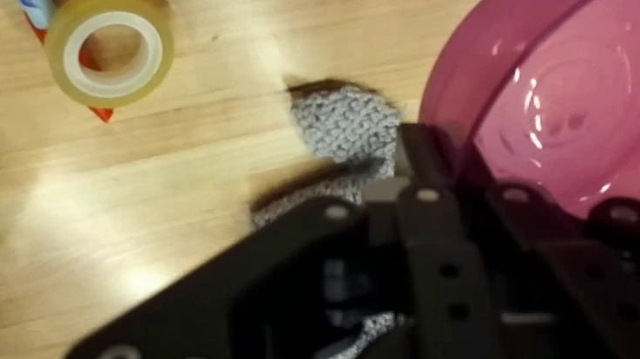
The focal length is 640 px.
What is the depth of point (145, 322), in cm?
9.0
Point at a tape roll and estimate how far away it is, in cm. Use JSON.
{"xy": [102, 8], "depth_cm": 23.0}
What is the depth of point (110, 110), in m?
0.27
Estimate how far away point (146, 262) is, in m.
0.35
